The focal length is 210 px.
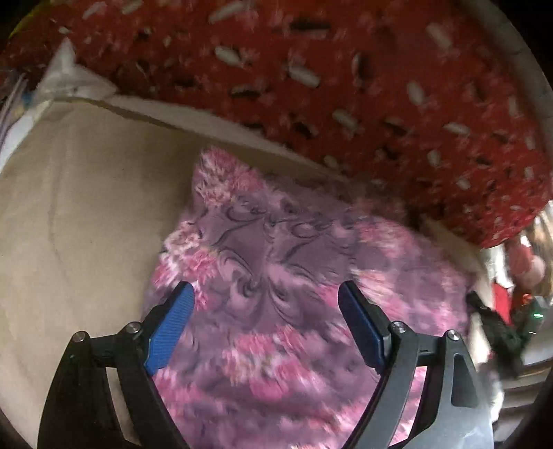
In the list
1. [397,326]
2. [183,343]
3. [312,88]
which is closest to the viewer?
[397,326]

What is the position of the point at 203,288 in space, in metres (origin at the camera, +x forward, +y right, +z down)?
(0.125, -0.041, 0.038)

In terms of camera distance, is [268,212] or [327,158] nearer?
[268,212]

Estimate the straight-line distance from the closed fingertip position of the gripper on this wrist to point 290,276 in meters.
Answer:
0.024

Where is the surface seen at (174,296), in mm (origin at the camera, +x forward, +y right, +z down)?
(94, -47, 34)

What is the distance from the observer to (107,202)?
0.135 m

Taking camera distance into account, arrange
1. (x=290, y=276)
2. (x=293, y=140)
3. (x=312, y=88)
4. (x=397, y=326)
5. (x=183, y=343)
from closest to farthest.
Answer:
(x=397, y=326) < (x=183, y=343) < (x=290, y=276) < (x=312, y=88) < (x=293, y=140)

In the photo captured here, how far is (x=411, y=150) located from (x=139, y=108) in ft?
1.244

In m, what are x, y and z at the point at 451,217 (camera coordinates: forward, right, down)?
(0.300, 0.351, -0.018)

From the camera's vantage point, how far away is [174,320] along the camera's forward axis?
3.32 inches

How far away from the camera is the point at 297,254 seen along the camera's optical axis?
6.17 inches

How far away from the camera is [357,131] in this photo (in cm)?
24.3

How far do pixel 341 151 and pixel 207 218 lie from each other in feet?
0.734

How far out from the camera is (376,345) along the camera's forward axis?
66 mm

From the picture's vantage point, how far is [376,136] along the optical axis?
238mm

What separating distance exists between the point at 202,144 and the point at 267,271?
142 millimetres

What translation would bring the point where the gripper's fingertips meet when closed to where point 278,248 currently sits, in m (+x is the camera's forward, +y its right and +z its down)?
(0.024, 0.007, -0.019)

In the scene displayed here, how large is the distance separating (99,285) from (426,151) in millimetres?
386

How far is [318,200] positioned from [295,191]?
0.022m

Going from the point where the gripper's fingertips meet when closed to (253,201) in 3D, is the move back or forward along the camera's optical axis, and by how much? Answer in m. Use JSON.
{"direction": "forward", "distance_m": 0.030}

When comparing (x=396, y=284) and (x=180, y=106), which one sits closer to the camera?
(x=396, y=284)

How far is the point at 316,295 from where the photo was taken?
14.9cm

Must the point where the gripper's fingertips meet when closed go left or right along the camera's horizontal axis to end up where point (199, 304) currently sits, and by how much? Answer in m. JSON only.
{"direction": "left", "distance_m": 0.043}

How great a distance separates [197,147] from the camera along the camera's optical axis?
0.636ft

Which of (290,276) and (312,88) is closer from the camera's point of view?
(290,276)

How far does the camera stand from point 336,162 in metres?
0.298

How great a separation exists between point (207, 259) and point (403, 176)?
0.991 feet
